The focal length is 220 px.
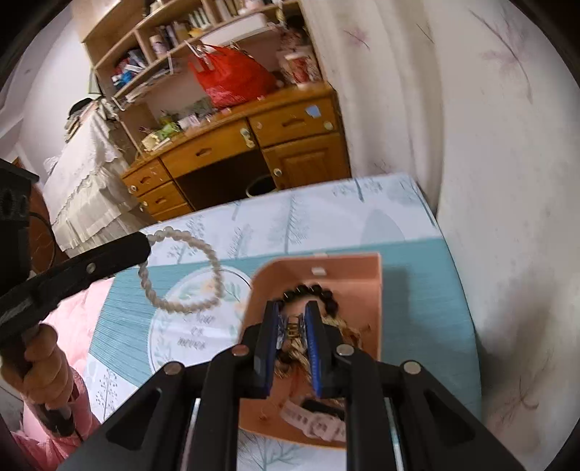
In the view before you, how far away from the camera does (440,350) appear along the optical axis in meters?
0.17

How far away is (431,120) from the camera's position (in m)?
0.25

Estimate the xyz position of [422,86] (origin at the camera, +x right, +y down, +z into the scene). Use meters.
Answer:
(0.189, -0.235, 0.212)

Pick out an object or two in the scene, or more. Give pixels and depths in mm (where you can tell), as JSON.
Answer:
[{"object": "gold clip", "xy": [292, 326]}, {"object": "peach tray", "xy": [348, 268], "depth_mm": 233}, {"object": "clear bead bracelet", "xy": [181, 270]}]

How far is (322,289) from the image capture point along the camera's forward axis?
246mm

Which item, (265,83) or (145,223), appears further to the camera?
(145,223)

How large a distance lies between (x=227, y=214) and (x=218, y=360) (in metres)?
0.38

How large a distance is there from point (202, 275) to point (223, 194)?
1208 millimetres

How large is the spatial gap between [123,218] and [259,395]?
4.858ft

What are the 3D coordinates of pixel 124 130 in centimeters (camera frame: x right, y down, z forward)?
(-107.2, -76.6, 97.2)

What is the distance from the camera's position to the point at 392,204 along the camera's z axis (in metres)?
0.31

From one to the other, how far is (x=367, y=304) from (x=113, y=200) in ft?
4.77

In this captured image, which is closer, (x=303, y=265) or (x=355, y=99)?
(x=303, y=265)

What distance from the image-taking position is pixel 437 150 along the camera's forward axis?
279mm

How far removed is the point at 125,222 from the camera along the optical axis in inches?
43.53

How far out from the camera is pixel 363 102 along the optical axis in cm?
41.6

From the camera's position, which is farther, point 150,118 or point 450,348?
point 150,118

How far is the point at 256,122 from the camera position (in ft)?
2.55
